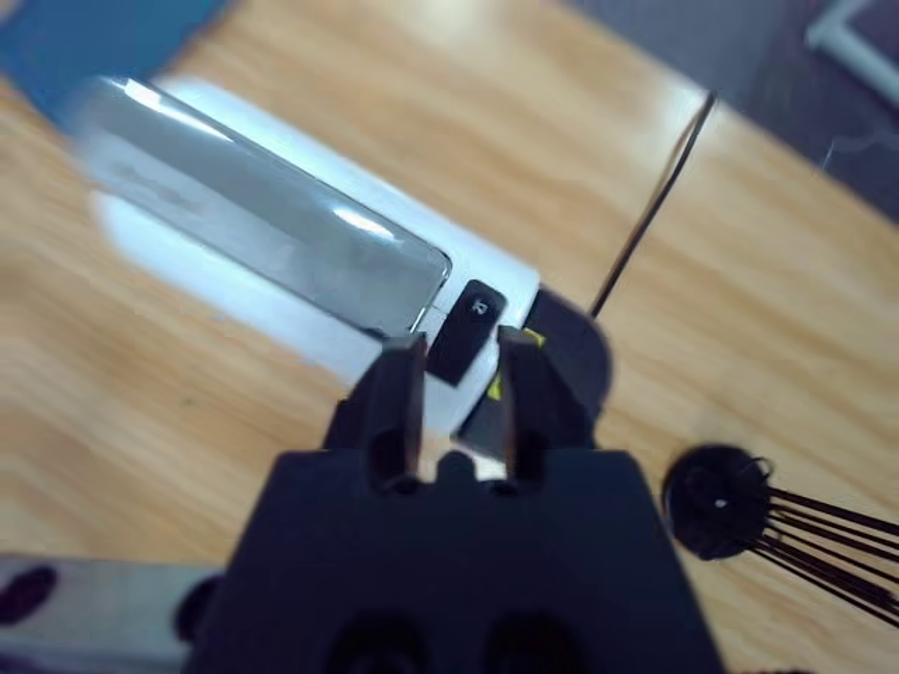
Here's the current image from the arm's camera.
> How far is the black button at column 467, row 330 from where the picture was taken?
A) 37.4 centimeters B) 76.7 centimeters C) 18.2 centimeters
C
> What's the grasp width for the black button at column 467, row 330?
1.9 centimeters
